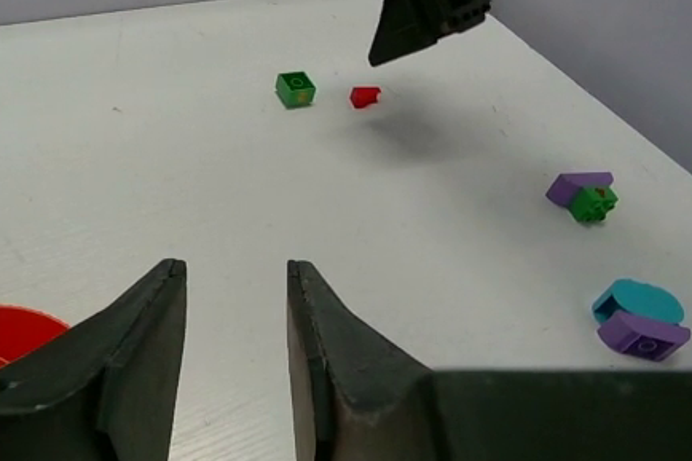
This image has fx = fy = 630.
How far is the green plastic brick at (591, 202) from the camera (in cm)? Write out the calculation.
Real size ≈ 4.3 cm
Edge pixels: (577, 220), (606, 186)
Size in the image = sqrt((606 - 577)^2 + (220 - 186)^2) = 45 px
Depth = focal length * real size / size in the image = 630 * 4.3 / 45 = 60.2 cm
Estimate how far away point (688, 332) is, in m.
0.508
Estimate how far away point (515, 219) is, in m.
0.620
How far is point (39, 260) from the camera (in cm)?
49.0
